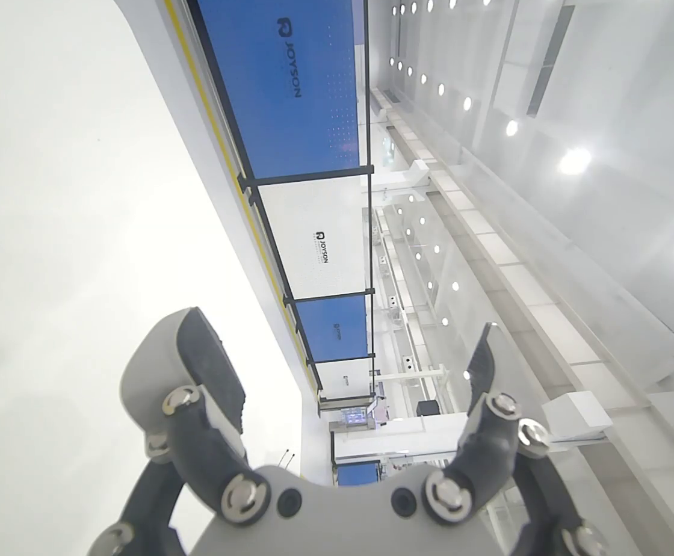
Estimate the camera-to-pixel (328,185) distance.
approx. 197 cm

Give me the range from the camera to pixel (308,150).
approx. 186 cm

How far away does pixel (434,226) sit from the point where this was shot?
approx. 568 cm

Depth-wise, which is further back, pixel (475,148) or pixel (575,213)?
pixel (475,148)

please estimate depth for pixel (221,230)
approx. 48 cm

